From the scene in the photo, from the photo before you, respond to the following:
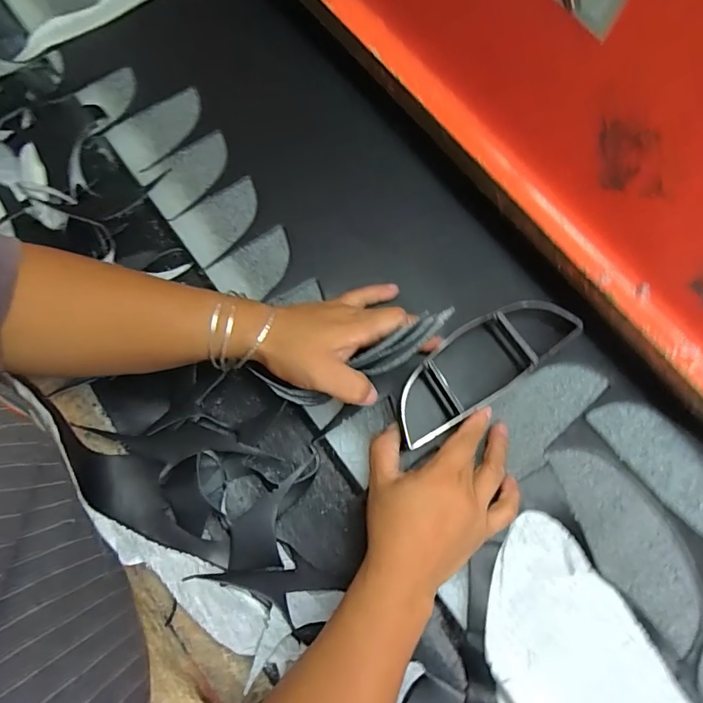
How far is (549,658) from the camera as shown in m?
0.366

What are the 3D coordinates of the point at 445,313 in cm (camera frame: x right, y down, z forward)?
(7.0, -2.8, 35.1)

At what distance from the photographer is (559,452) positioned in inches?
16.18

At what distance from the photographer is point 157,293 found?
35.2cm

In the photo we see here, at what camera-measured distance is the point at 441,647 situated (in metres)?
0.397

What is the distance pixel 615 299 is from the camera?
0.378 meters

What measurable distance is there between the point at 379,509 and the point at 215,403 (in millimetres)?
186

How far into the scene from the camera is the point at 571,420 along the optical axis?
419 mm

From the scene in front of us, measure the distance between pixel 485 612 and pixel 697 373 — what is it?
0.802ft

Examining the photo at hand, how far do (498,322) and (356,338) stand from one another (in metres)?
0.133

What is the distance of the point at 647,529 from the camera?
39.7cm

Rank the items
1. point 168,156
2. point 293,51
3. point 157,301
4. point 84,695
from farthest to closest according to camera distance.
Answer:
point 293,51, point 168,156, point 157,301, point 84,695

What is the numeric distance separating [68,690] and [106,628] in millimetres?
35

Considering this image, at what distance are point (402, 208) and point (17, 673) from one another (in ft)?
1.519

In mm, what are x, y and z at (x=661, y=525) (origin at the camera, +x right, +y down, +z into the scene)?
(260, 146, 398)

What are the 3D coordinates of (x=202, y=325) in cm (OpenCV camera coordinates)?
(-11.2, -1.9, 35.6)

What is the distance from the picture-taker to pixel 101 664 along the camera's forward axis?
8.82 inches

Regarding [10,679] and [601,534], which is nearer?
[10,679]

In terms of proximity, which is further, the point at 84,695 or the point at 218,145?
the point at 218,145

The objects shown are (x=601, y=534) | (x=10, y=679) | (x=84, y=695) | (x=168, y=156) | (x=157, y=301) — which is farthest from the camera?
(x=168, y=156)

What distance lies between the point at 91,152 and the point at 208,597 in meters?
0.447

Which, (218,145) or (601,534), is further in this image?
(218,145)

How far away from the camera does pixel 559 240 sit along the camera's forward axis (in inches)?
15.35
